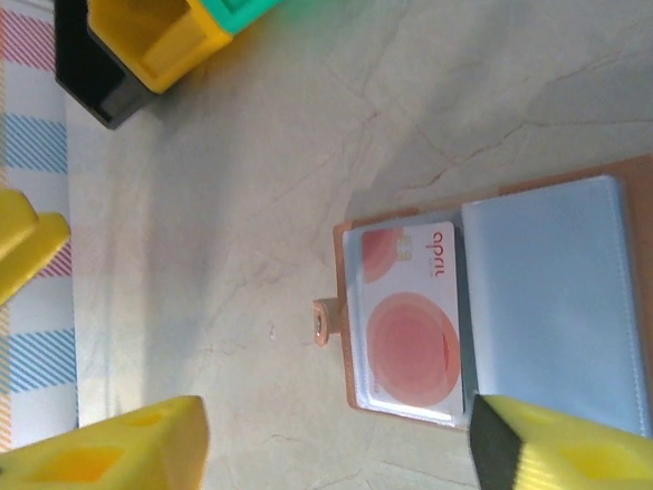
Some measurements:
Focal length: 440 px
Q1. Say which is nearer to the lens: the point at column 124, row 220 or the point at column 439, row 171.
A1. The point at column 439, row 171.

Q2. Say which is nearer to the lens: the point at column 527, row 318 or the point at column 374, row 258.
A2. The point at column 527, row 318.

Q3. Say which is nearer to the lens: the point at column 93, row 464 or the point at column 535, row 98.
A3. The point at column 93, row 464.

